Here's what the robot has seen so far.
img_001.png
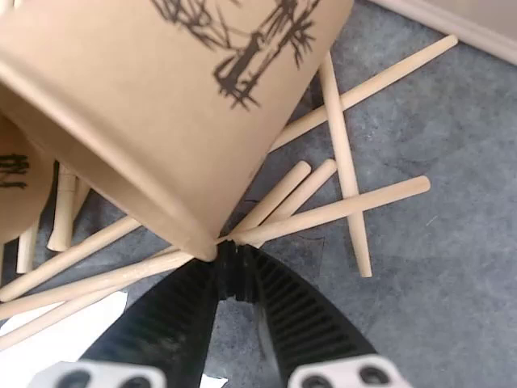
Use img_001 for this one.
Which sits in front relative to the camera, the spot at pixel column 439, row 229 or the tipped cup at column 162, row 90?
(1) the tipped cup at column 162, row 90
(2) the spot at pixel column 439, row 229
(1)

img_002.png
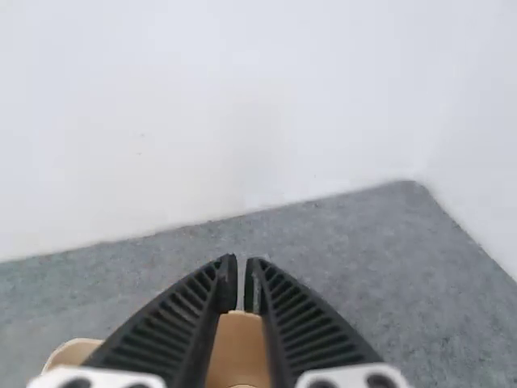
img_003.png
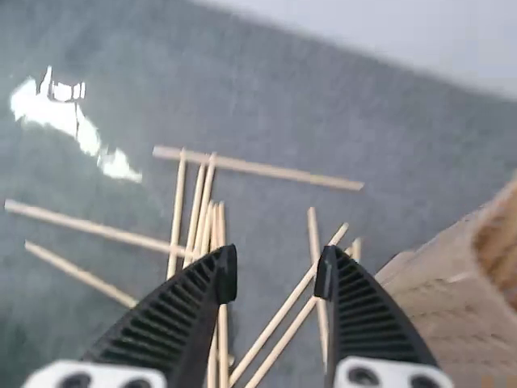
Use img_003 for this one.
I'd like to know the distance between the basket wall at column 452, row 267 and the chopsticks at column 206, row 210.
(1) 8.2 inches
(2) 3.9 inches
(1)

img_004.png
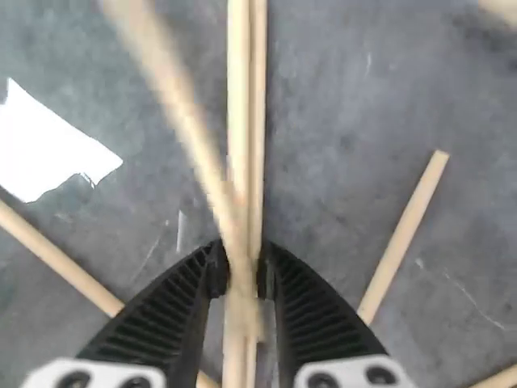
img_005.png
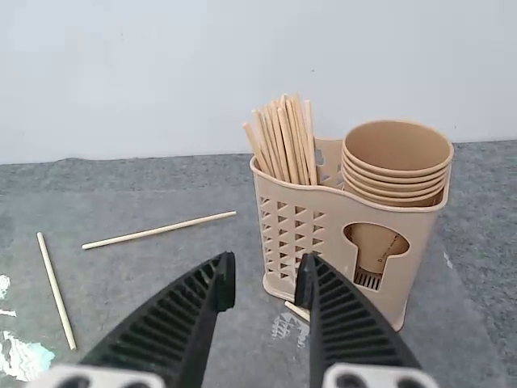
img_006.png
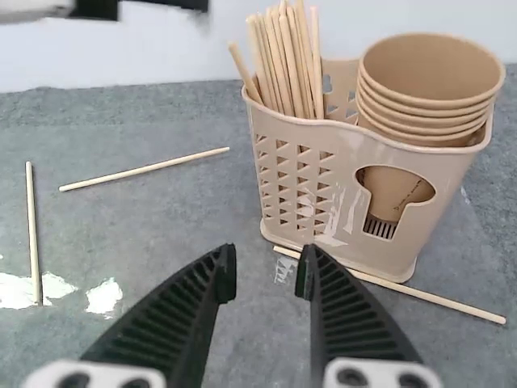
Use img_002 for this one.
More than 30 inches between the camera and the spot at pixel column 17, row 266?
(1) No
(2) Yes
(1)

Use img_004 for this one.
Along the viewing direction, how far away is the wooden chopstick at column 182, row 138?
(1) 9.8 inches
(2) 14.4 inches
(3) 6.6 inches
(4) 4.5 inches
(4)

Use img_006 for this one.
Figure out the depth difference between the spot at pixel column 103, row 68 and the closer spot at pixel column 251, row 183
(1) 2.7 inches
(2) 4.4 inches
(2)

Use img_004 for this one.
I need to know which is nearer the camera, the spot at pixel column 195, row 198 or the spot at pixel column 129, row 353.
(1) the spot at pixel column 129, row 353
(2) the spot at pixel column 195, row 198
(1)

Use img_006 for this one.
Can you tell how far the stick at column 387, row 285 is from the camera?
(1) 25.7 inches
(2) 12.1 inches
(2)

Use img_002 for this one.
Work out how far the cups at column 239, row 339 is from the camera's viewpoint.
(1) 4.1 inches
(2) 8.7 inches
(2)

